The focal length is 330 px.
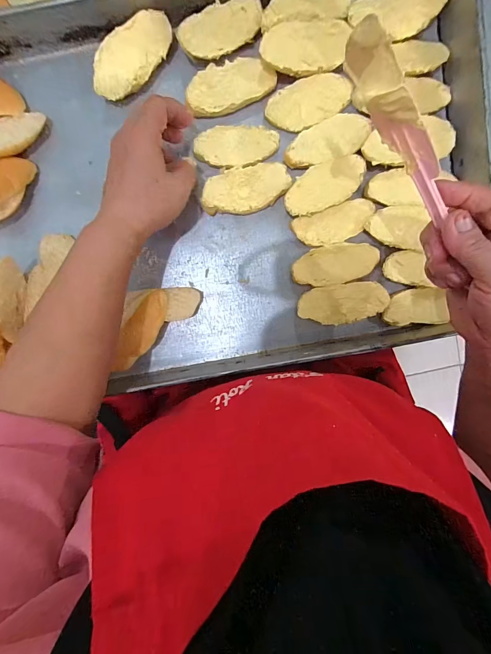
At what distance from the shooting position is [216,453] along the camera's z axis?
20.6cm

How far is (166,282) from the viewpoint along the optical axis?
0.371 meters

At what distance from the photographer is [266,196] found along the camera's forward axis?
0.346 meters

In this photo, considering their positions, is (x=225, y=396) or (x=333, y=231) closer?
(x=225, y=396)

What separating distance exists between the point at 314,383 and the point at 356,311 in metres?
0.135

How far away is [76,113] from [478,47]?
39.2 cm

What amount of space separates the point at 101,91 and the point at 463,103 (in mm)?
356

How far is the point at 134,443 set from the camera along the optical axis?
0.764 ft

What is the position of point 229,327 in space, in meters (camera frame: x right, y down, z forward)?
(-0.018, 0.000, 0.377)

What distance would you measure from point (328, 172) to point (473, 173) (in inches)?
5.52

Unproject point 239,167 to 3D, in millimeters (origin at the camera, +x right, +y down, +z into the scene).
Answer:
(-7, -167, 342)

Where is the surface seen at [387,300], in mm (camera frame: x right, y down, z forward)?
(149, -28, 343)

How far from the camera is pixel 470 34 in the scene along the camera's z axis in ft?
0.975

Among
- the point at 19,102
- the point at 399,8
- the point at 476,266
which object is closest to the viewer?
the point at 476,266

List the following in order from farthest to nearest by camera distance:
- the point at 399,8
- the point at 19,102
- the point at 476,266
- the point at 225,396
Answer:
the point at 19,102 > the point at 399,8 > the point at 225,396 > the point at 476,266

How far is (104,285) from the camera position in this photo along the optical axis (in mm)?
264

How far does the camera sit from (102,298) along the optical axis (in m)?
0.264

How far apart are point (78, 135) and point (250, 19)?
209 millimetres

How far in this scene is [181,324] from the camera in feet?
1.235

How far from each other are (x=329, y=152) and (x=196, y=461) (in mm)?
320

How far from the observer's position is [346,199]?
13.36 inches

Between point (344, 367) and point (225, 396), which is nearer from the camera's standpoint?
point (225, 396)
